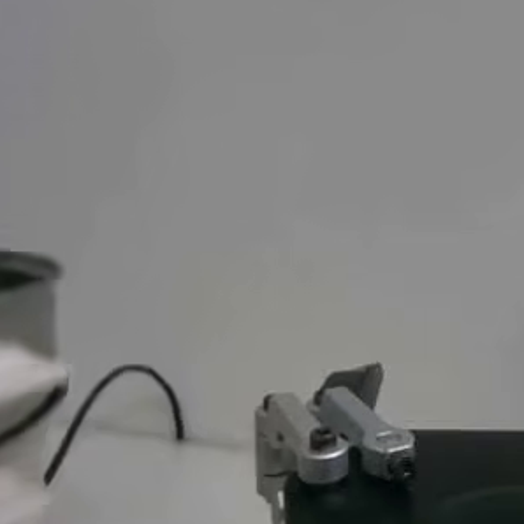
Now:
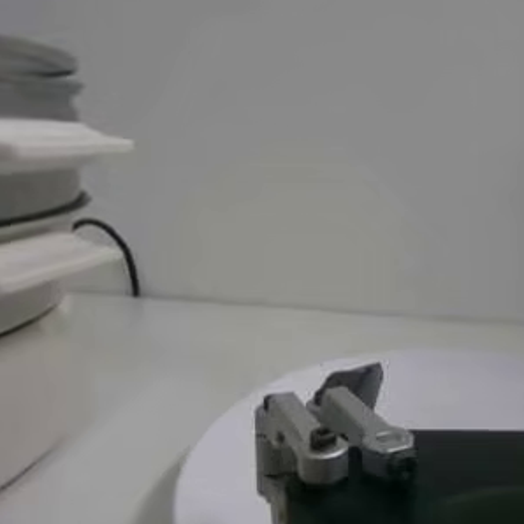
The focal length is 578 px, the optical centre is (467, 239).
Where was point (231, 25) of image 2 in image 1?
[278, 157]
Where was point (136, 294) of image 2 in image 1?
[178, 438]
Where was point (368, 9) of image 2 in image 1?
[419, 133]
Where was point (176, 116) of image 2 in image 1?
[224, 253]
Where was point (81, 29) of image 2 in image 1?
[140, 167]
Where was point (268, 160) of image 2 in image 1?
[314, 299]
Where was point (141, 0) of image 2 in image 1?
[194, 136]
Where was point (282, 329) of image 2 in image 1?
hidden
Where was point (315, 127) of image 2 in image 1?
[363, 263]
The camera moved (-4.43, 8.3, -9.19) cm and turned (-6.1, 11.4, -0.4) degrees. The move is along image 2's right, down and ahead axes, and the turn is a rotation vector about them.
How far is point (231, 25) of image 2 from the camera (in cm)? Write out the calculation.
In image 1: (278, 157)
Lens distortion: small
Corrected for the turn = (278, 157) rotated by (6.1, -11.4, 0.4) degrees = (134, 80)
Parallax in x = 134 - 231 = -97 px
Pixels from centre = 134 - 467 = -333 px
Depth = (focal length * move right - pixels from centre * move ahead) / parallax = (578 * (-4.43) - (-333) * (-9.19)) / (-97) = (-2560.54 - 3060.27) / (-97) = -5620.81 / (-97) = 57.9 cm
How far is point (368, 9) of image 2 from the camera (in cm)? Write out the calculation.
In image 1: (419, 133)
Lens distortion: small
Corrected for the turn = (419, 133) rotated by (6.1, -11.4, 0.4) degrees = (298, 62)
Parallax in x = 298 - 368 = -70 px
Pixels from centre = 298 - 467 = -169 px
Depth = (focal length * move right - pixels from centre * move ahead) / parallax = (578 * (-4.43) - (-169) * (-9.19)) / (-70) = (-2560.54 - 1553.11) / (-70) = -4113.65 / (-70) = 58.8 cm
